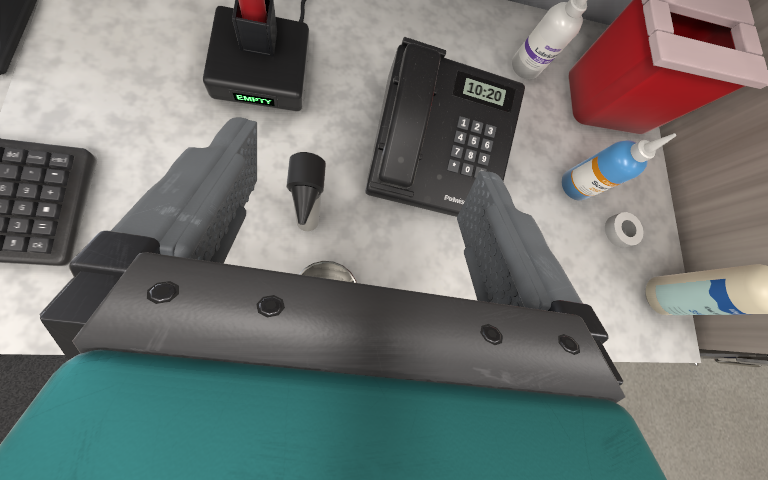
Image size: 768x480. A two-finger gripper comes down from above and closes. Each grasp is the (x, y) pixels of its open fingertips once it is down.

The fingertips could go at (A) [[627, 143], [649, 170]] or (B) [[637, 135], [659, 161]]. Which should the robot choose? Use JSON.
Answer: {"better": "B", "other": "misses"}

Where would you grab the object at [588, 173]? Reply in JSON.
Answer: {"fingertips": [[634, 130], [657, 168]]}

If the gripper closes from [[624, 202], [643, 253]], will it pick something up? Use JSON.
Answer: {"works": false, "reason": "slips"}

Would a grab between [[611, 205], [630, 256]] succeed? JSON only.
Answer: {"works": true}

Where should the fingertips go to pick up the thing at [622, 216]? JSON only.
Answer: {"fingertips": [[611, 209], [629, 252]]}

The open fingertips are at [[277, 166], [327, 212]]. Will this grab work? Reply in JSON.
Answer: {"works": true}

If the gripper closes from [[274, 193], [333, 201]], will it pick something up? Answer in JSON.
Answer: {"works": true}

